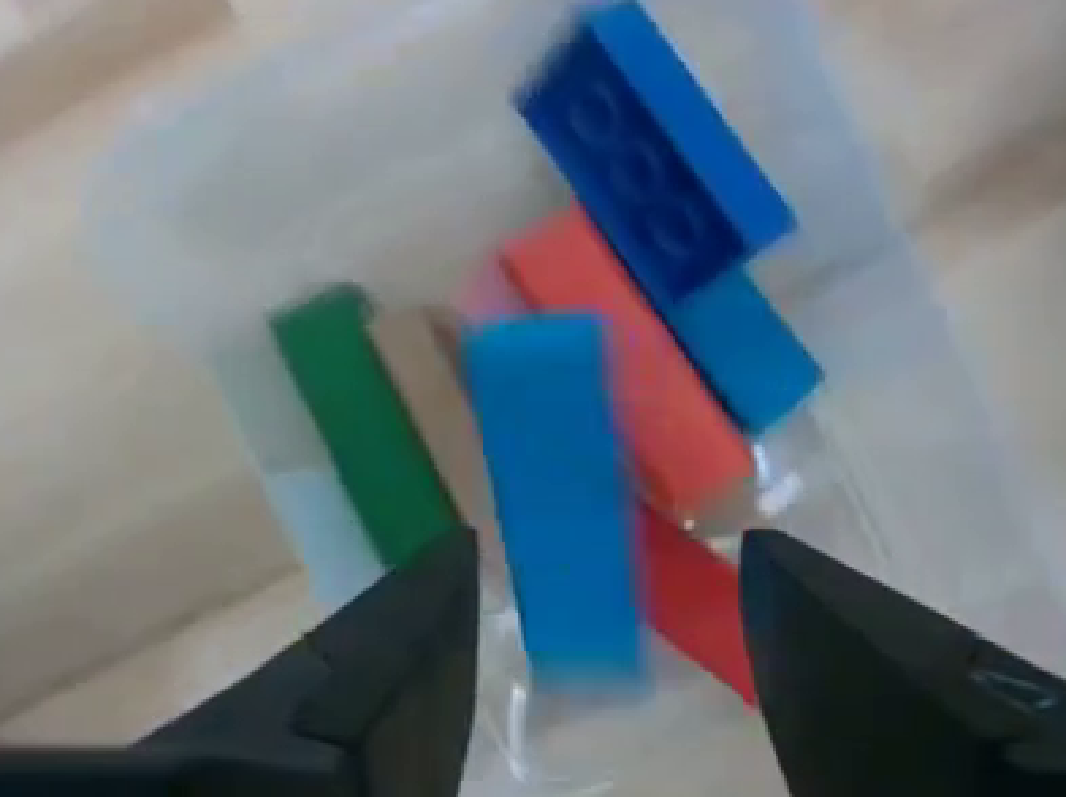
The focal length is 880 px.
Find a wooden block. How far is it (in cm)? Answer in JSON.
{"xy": [684, 443], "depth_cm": 21.3}
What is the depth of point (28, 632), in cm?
25.6
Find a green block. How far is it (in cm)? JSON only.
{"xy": [383, 467], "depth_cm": 22.5}
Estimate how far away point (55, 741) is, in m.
0.26
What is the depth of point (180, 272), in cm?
24.9
